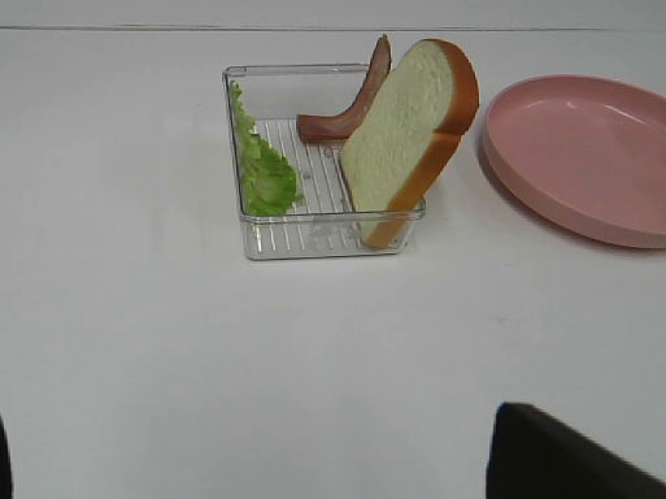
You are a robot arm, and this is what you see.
Would the gripper still be short of the bread slice at <422, 111> after advancing 80 cm in the direction it points? Reply YES or NO.
Answer:
NO.
What is the forward (approach-axis) distance from the jaw tips to the lettuce at <269, 178>? In cm, please. Just the number.
Answer:
42.3
What's the left-right and up-down distance between where the gripper is pointing and the bread slice at <422, 111>? In cm, please.
Answer:
12.4 right; 2.6 up
how far left or right do the fingers have to go to be in line with the lettuce at <269, 178>
In cm, please.
Answer:
2.4 right
